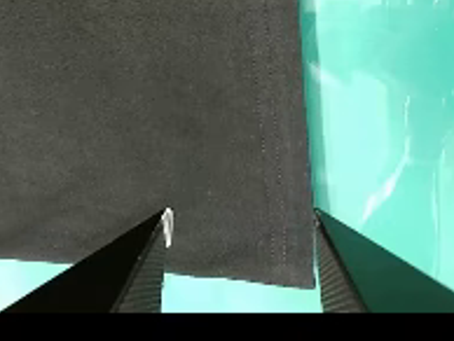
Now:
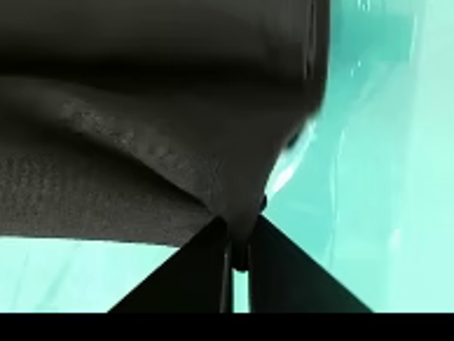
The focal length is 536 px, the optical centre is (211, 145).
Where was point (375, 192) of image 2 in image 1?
out of view
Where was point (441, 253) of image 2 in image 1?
out of view
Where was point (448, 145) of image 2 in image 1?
out of view
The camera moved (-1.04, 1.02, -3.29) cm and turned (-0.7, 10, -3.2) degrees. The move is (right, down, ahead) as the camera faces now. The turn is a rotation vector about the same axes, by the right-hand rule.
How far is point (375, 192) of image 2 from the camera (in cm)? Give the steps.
In image 1: out of view, so can't triangulate
Depth by eye ~ 29.6 cm
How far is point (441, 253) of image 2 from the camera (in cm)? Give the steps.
In image 1: out of view, so can't triangulate
Depth by eye ~ 30.4 cm
